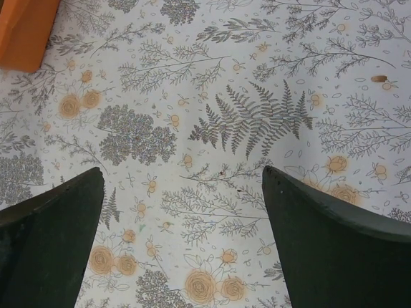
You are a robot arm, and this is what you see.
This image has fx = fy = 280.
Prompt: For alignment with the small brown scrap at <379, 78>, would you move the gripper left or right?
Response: right

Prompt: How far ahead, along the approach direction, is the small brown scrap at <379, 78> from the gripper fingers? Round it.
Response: Estimated 18 centimeters.

